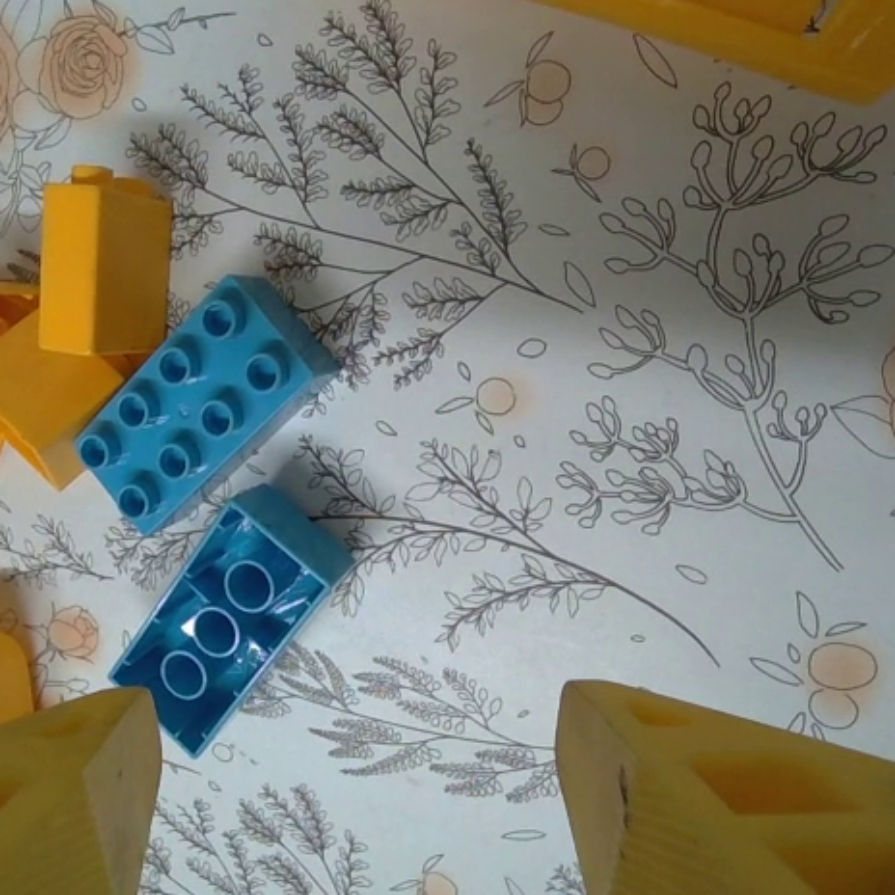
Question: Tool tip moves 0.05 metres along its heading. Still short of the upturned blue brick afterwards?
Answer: Yes.

